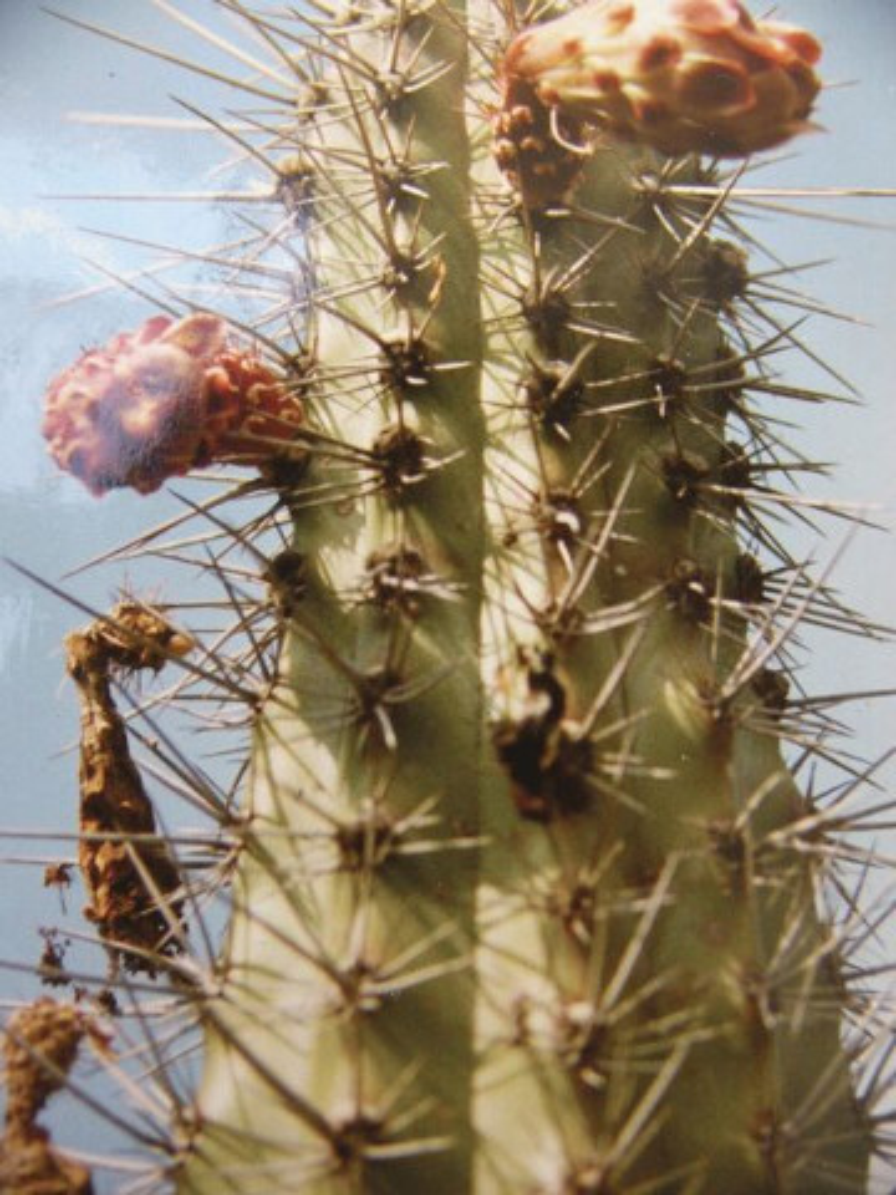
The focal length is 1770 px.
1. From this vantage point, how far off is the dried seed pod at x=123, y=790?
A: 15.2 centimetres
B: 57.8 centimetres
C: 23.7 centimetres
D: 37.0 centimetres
D
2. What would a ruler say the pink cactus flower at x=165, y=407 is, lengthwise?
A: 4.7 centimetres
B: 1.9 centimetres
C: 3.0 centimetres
A
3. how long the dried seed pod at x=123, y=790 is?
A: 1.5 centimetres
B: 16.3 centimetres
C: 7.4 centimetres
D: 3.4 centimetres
C
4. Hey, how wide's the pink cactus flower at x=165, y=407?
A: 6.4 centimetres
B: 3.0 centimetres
B
